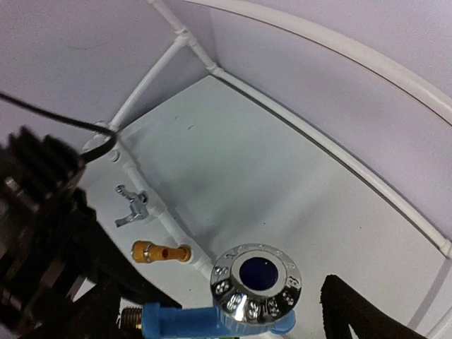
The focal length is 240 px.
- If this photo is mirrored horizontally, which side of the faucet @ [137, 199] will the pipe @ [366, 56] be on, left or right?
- Left
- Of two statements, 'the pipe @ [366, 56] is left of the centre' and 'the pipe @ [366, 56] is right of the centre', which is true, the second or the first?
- The second
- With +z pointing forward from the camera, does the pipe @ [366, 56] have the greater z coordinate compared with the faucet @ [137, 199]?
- No
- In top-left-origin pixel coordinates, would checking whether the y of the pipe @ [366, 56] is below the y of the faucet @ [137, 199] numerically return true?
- Yes
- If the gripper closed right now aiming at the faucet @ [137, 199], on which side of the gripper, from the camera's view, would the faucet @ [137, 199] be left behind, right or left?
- Left
